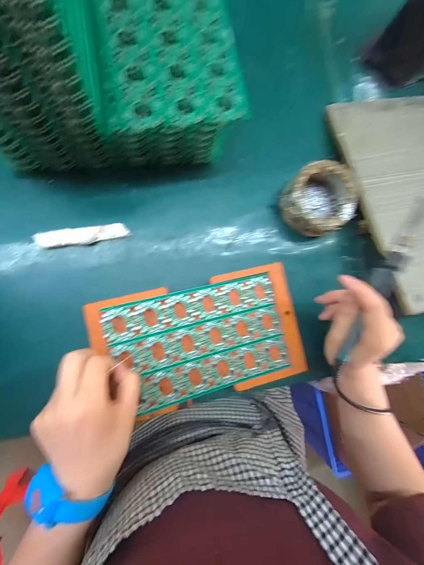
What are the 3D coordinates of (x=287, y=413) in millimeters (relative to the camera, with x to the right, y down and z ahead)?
(130, 228, 413)

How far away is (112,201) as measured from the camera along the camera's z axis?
0.301m

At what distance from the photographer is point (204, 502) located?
18.6 centimetres

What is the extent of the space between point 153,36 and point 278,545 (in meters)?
0.442

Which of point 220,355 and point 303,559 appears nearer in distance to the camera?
point 303,559

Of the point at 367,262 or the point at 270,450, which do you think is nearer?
the point at 270,450

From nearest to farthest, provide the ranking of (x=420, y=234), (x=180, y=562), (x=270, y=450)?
(x=180, y=562), (x=270, y=450), (x=420, y=234)

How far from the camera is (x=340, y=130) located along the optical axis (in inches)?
12.91

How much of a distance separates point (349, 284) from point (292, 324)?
0.089 meters

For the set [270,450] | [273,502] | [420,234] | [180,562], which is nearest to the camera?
[180,562]

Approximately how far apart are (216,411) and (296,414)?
164 millimetres

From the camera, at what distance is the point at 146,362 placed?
0.263 metres

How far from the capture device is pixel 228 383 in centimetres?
28.2

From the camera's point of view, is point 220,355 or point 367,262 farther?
point 367,262

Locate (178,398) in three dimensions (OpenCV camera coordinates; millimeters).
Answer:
(-38, 131, 266)

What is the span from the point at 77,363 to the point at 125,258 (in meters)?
0.130

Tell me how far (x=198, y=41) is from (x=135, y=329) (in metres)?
0.296

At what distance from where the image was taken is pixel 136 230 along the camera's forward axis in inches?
11.76

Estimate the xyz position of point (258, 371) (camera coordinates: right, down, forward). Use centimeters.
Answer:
(5.6, 11.0, 29.1)

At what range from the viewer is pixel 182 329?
10.87 inches

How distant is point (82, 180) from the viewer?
28.9 centimetres

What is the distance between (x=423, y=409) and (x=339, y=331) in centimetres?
99.2

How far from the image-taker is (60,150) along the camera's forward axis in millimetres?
250
